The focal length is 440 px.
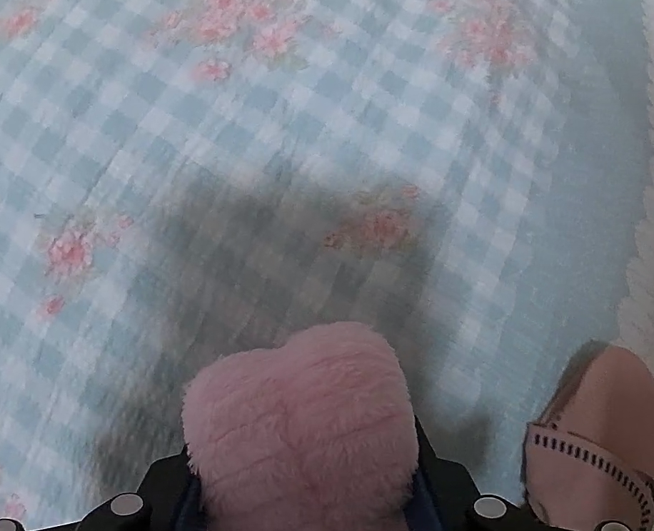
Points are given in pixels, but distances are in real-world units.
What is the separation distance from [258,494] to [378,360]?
37 millimetres

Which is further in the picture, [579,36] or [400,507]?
[579,36]

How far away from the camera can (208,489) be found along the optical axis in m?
0.08

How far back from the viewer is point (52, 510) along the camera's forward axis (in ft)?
0.29

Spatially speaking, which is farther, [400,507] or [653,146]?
[653,146]

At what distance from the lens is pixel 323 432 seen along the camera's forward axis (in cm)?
8.2

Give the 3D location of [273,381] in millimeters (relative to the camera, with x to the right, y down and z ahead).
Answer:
(-11, 23, 83)

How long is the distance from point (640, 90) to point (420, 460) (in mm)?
178

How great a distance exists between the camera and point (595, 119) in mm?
137

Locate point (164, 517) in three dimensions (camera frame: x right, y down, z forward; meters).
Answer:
(-0.031, 0.047, 0.069)

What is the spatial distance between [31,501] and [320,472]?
82mm

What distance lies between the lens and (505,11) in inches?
5.08

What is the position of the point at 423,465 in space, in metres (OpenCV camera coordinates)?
(0.021, 0.043, 0.087)

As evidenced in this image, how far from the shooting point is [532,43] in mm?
132

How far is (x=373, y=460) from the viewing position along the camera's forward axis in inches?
3.26

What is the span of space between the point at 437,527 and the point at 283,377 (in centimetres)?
4.2

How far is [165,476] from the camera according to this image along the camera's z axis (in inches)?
3.12

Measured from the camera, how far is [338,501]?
82 millimetres

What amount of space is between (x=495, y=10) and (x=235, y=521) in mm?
172

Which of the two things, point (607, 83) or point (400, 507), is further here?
point (607, 83)

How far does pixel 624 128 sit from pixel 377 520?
0.16 m
